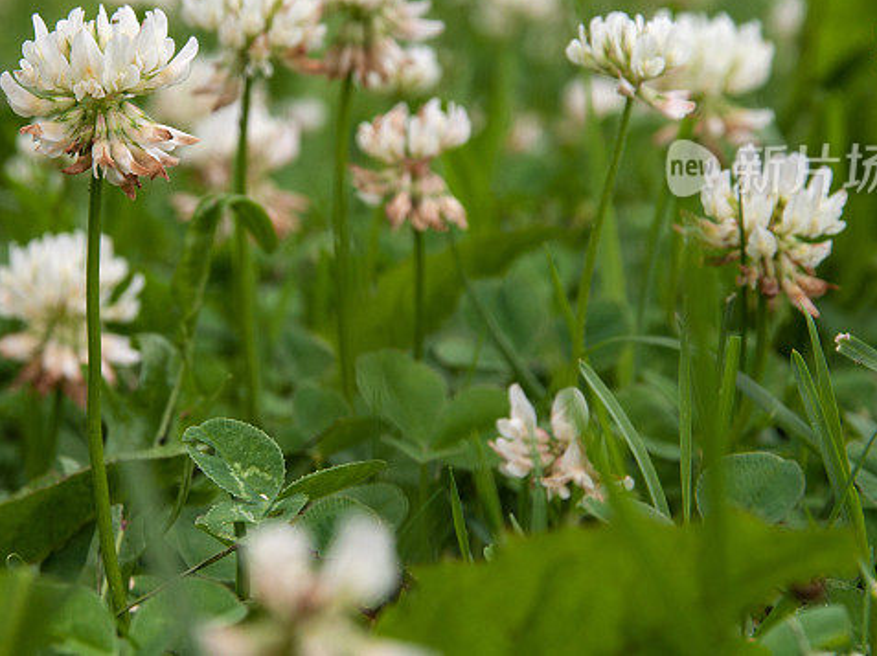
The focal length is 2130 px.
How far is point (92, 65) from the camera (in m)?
0.226
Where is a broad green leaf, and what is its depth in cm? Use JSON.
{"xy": [28, 522], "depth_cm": 24.4}
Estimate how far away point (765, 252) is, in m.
0.253
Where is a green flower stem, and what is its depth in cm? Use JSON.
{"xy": [98, 401], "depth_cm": 23.1}
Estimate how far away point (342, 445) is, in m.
0.271
